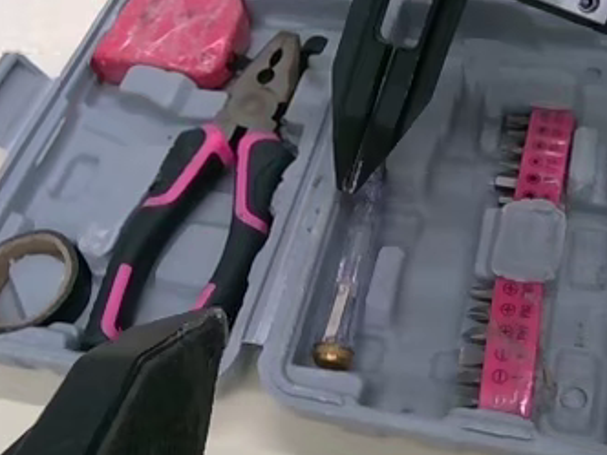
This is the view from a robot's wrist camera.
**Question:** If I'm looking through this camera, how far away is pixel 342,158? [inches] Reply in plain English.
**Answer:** The range from the camera to pixel 342,158 is 9.4 in.

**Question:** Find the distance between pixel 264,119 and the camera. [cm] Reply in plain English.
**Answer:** From where the picture was taken, pixel 264,119 is about 29.4 cm away.

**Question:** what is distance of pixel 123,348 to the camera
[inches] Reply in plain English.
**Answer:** The camera sees pixel 123,348 at a depth of 3.3 in.

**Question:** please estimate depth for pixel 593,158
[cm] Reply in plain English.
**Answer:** Pixel 593,158 sits 25.8 cm from the camera.

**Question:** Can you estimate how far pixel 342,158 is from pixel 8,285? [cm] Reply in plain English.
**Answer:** Pixel 8,285 and pixel 342,158 are 13.6 cm apart.

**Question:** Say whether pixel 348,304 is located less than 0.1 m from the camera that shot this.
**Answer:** no

